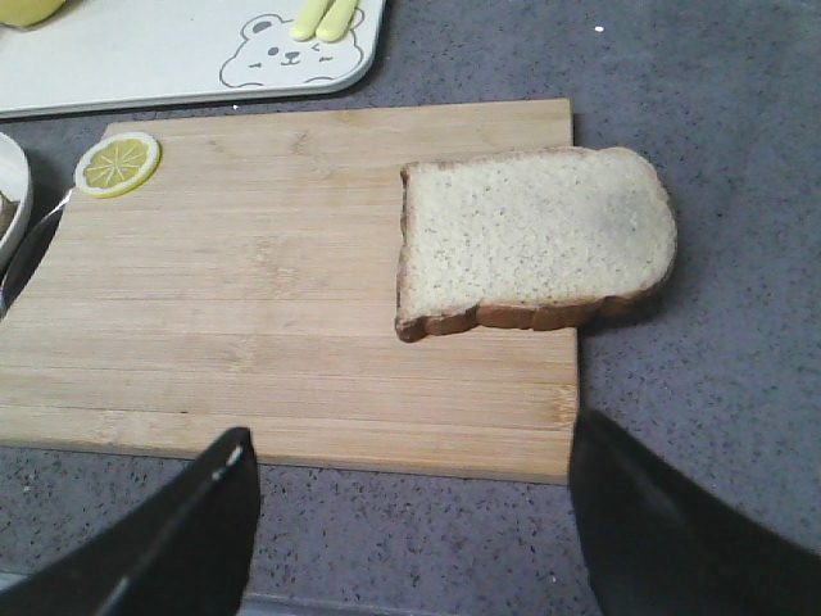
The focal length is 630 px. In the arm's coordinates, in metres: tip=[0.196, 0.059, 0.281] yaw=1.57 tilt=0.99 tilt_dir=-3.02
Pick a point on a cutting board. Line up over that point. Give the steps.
Cutting board: pixel (214, 298)
Going straight down, the gripper lands at: (503, 611)
Error right in the image ≈ -0.144 m
Error up in the image ≈ 0.164 m
Image right, in the arm's axes = (cos(yaw), sin(yaw)) = (cos(1.57), sin(1.57)) = (0.001, 1.000)
Image up, in the arm's axes = (-sin(yaw), cos(yaw)) = (-1.000, 0.001)
Move = error right × image right + error up × image up = -0.144 × (0.001, 1.000) + 0.164 × (-1.000, 0.001) = (-0.164, -0.144) m
Target = tip + move = (0.196, 0.059) + (-0.164, -0.144) = (0.032, -0.085) m
Distance to move = √((-0.164)² + (-0.144)²) = 0.218 m
Lined up to begin with (within 0.02 m)? 0.218 ≥ 0.02, so no
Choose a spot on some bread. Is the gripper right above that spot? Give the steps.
Bread: pixel (545, 238)
Going straight down, the gripper lands at: (503, 611)
Error right in the image ≈ 0.040 m
Error up in the image ≈ 0.165 m
Image right, in the arm's axes = (cos(yaw), sin(yaw)) = (cos(1.57), sin(1.57)) = (0.001, 1.000)
Image up, in the arm's axes = (-sin(yaw), cos(yaw)) = (-1.000, 0.001)
Move = error right × image right + error up × image up = 0.040 × (0.001, 1.000) + 0.165 × (-1.000, 0.001) = (-0.165, 0.040) m
Target = tip + move = (0.196, 0.059) + (-0.165, 0.040) = (0.031, 0.099) m
Distance to move = √((-0.165)² + 0.040²) = 0.170 m
Lined up (within 0.02 m)? 0.170 ≥ 0.02, so no
